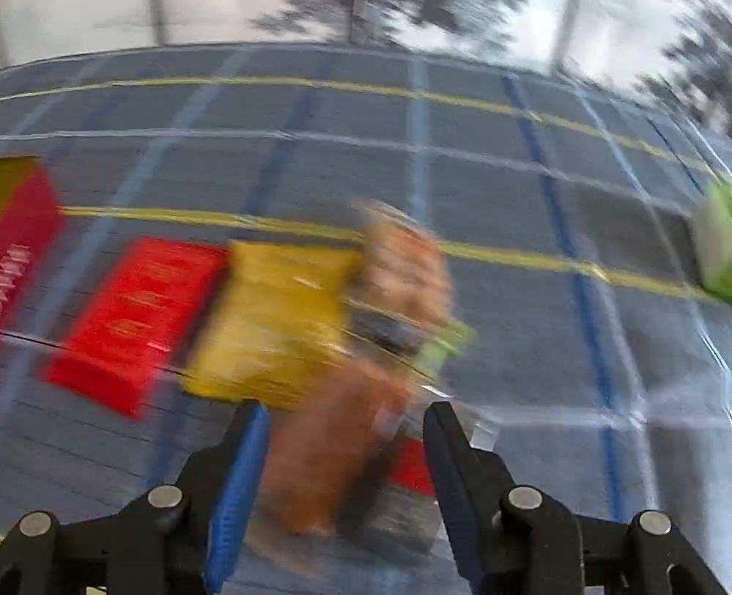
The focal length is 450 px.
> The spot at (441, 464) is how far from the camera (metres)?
about 0.094 metres
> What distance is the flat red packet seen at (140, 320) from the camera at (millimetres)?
about 204 millimetres
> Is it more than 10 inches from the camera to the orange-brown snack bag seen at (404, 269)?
no
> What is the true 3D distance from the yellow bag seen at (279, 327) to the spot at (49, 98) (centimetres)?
about 45.4 centimetres
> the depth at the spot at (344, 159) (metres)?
about 0.328 metres
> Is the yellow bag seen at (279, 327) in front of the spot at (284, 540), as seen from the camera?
no
